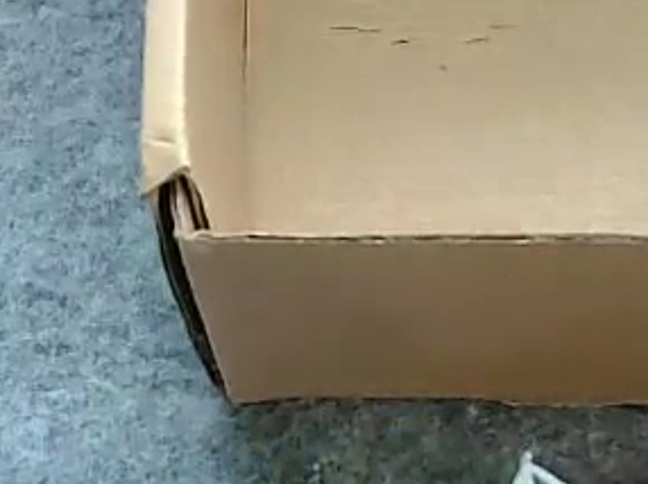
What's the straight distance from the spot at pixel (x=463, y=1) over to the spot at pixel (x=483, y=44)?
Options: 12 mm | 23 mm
12 mm
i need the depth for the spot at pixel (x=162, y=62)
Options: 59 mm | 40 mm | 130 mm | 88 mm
130 mm
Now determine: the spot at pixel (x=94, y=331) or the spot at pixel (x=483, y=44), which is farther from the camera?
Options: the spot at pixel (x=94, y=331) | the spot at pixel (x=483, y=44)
the spot at pixel (x=483, y=44)
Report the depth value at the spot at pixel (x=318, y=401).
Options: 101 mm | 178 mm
178 mm
